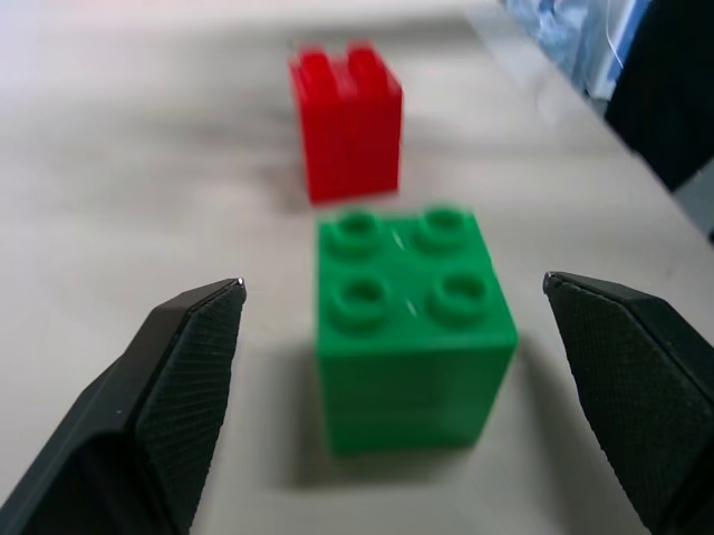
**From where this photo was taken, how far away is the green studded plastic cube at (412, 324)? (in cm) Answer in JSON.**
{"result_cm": 7.2}

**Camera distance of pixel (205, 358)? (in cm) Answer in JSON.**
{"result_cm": 7.8}

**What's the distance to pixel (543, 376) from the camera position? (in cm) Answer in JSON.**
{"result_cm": 10.1}

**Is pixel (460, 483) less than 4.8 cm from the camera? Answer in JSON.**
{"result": false}

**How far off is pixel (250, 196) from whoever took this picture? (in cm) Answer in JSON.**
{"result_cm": 15.1}

